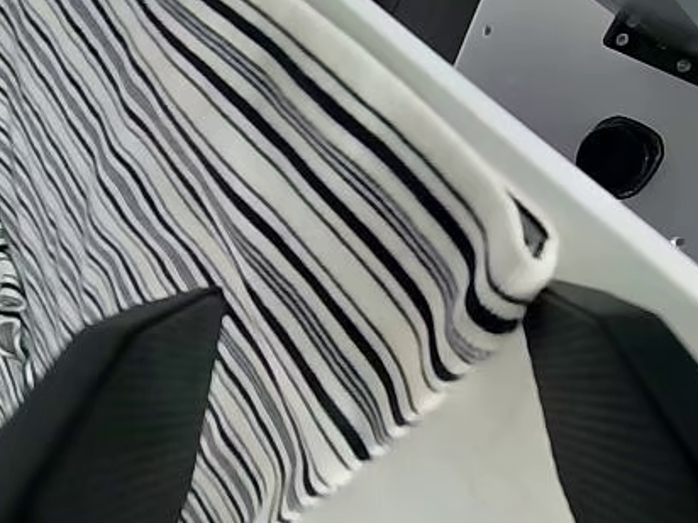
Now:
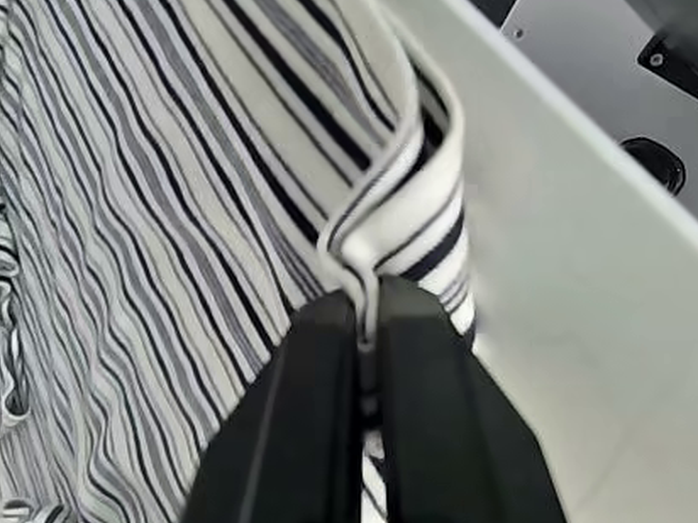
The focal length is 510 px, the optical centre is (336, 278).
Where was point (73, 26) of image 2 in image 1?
[49, 69]
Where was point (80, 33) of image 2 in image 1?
[55, 74]
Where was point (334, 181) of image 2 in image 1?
[274, 165]
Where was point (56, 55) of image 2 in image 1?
[37, 97]
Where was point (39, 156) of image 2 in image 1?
[32, 193]
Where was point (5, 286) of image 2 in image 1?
[15, 321]
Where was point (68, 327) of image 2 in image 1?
hidden
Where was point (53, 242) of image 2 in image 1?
[53, 273]
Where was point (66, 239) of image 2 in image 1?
[64, 267]
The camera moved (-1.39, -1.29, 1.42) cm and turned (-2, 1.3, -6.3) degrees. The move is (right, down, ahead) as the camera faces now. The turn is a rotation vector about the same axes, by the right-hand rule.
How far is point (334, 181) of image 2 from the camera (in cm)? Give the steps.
Same point in image 1: (274, 165)
Lens distortion: small
Without the rotation = (274, 165) rotated by (2, -1.3, 6.3) degrees = (276, 139)
Shift in x = 276 - 334 = -58 px
Pixels from centre = 276 - 336 = -60 px
Depth = (focal length × move right - pixels from centre × move ahead) / shift = (510 × (-1.39) - (-60) × 1.42) / (-58) = (-708.9 - (-85.2)) / (-58) = -623.7 / (-58) = 10.8 cm
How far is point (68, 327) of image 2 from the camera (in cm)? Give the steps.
Same point in image 1: hidden, so can't triangulate
Depth ≈ 24.1 cm
